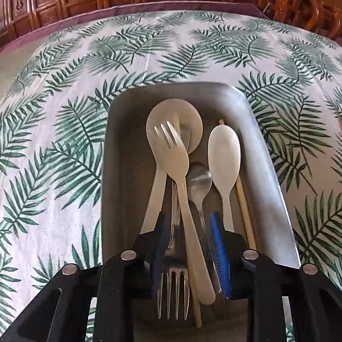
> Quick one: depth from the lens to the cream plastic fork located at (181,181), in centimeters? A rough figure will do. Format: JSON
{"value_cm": 17}
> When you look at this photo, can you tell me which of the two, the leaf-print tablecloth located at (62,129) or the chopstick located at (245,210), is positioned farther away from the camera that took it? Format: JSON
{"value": "leaf-print tablecloth"}
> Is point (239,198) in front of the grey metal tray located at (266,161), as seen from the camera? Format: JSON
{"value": false}
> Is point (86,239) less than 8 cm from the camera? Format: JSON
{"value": false}
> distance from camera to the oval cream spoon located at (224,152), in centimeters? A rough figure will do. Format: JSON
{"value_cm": 18}
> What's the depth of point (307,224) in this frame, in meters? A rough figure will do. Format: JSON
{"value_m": 0.16}
